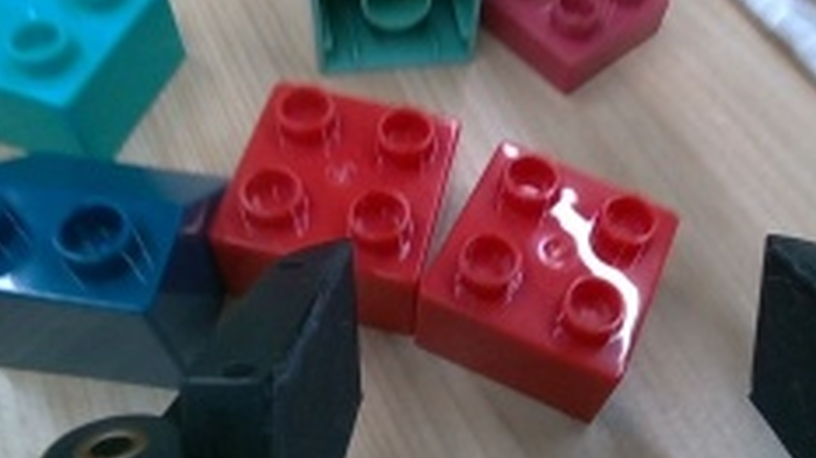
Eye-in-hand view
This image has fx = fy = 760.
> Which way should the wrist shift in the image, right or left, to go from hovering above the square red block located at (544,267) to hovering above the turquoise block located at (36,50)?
left
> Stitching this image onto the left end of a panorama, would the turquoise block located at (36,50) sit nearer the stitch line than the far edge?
no
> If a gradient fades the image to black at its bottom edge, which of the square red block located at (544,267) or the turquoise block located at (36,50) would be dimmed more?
the square red block
